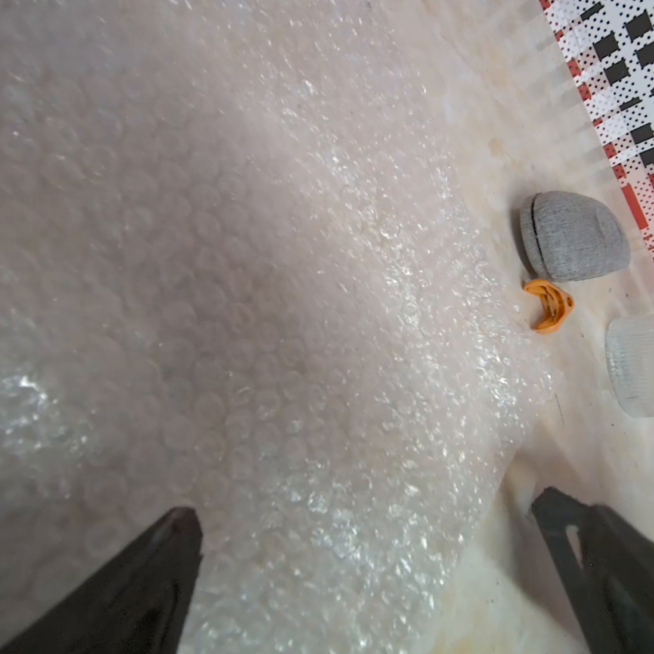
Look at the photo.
The bubble wrap at (x=156, y=291), left of the hand or right of it?
Left.
In the wrist cam, what up/down offset separates the end effector's pointing axis from the bubble wrap at (x=156, y=291) in millimeters?
Up 37 millimetres.
How far is it from the fingertips to the orange clip at (x=557, y=301) in millimeters?
232 millimetres.
How far is the bubble wrap at (x=156, y=291) beyond where the jaws currently end, along the gripper axis in millimeters?
46 millimetres.
